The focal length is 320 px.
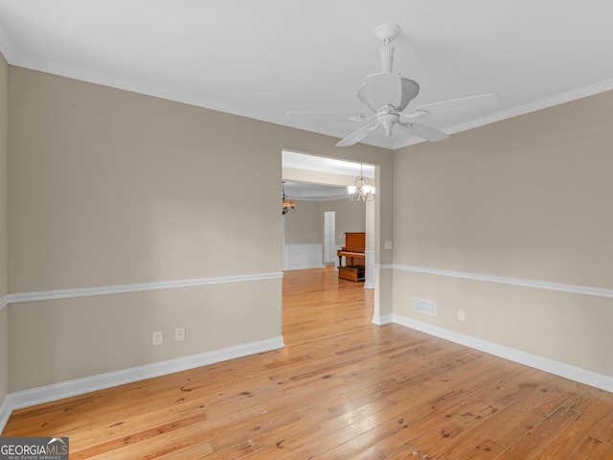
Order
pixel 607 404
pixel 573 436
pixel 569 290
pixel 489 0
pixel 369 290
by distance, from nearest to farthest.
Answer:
pixel 489 0
pixel 573 436
pixel 607 404
pixel 569 290
pixel 369 290

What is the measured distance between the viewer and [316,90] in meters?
2.96

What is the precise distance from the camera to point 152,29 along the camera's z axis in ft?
6.88

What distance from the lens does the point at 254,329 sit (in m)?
3.55

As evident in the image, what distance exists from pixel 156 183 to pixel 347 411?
8.24 ft

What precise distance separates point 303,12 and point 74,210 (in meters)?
2.29

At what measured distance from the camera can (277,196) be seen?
12.0ft

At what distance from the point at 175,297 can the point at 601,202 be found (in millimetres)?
3905

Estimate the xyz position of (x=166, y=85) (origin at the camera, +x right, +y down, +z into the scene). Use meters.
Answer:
(-1.26, -1.30, 2.92)

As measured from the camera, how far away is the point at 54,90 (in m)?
2.56

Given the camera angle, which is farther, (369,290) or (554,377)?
(369,290)

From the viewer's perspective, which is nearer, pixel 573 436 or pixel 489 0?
pixel 489 0

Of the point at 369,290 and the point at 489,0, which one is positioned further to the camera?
the point at 369,290

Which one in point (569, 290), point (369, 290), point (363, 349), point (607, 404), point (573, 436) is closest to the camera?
point (573, 436)

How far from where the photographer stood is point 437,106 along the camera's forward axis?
1.97 m

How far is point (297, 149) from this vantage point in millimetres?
3848

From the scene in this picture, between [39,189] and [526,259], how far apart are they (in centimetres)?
442

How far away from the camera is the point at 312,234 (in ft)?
38.1

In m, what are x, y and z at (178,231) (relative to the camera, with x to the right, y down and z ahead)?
(-1.22, 0.01, 3.09)

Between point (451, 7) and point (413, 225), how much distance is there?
2.99 meters

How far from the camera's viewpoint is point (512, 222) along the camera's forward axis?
134 inches

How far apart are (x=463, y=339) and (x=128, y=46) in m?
4.35

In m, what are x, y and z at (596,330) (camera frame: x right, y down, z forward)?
(2.55, 0.88, 2.85)
